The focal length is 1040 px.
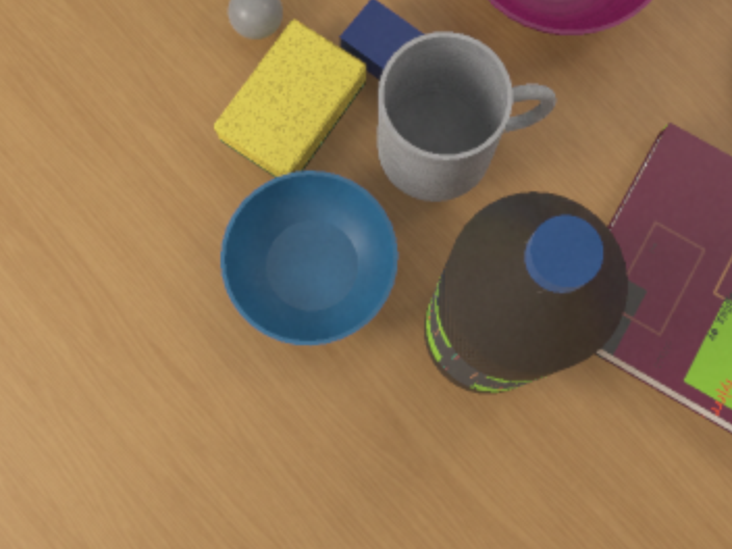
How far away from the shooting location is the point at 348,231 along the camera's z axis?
738 mm

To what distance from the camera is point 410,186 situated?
721 millimetres

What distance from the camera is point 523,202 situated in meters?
0.493

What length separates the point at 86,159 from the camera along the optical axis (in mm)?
753

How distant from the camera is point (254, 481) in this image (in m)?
0.718

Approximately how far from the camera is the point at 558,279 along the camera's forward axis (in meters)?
0.423
